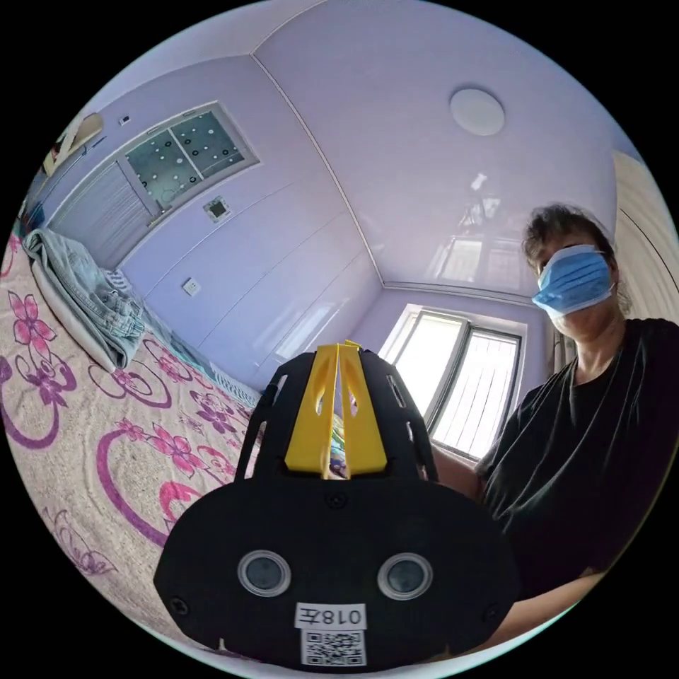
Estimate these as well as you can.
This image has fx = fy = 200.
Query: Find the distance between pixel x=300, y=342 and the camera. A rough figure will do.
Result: 2.4 m
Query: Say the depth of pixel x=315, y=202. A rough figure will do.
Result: 2.1 m
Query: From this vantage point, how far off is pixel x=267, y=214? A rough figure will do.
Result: 1.7 m
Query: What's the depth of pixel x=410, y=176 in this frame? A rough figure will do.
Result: 1.7 m
